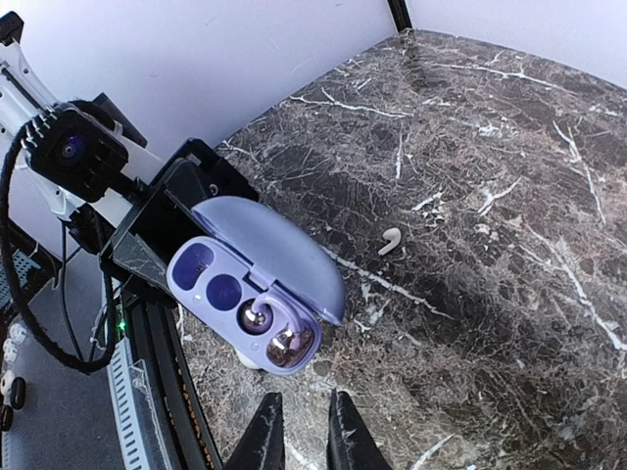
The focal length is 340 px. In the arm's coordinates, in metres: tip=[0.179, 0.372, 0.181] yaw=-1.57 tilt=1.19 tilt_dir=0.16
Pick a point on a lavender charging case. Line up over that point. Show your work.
Lavender charging case: pixel (247, 289)
Where the gripper would land: (392, 444)
Offset right in the image ≈ -0.016 m
Offset up in the image ≈ 0.040 m
Image right, in the arm's axes = (cos(yaw), sin(yaw)) = (cos(-1.57), sin(-1.57)) = (0.001, -1.000)
Image up, in the arm's axes = (-sin(yaw), cos(yaw)) = (1.000, 0.001)
Move = offset right · image right + offset up · image up = -0.016 · (0.001, -1.000) + 0.040 · (1.000, 0.001) = (0.040, 0.016) m
New position = tip + move = (0.179, 0.372) + (0.040, 0.016) = (0.219, 0.388) m
Distance to move = √(0.040² + 0.016²) = 0.043 m
Lined up before the move (within 0.02 m)? 0.043 ≥ 0.02, so no
